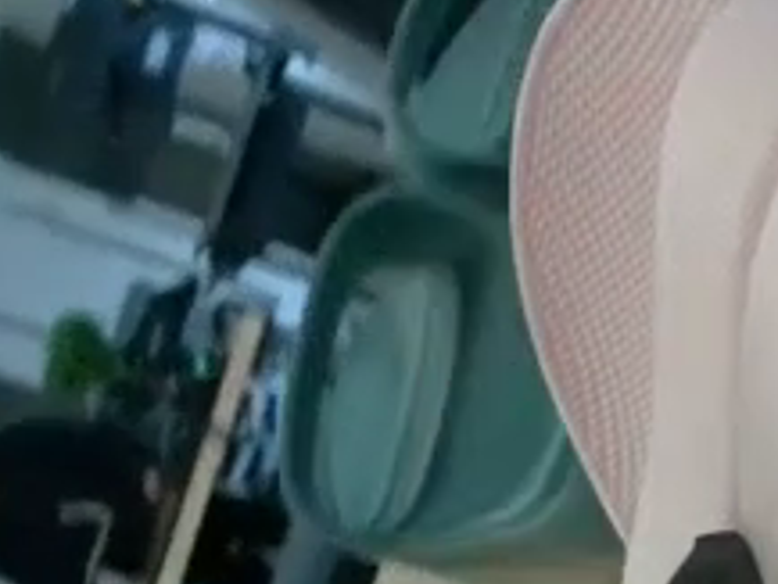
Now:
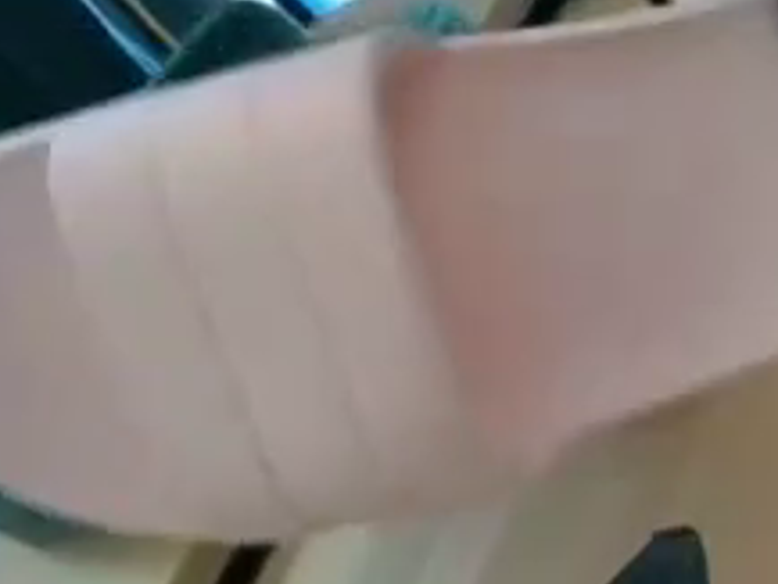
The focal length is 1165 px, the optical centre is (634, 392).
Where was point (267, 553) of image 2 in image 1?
hidden
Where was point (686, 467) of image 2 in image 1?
out of view
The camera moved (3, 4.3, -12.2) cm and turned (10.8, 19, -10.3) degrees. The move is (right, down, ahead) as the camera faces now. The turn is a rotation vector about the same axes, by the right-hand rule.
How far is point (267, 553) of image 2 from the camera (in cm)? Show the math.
Match in image 1: hidden, so can't triangulate
Estimated depth ≈ 63.2 cm
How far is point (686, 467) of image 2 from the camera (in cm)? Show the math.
Match in image 1: out of view, so can't triangulate
Estimated depth ≈ 44.3 cm
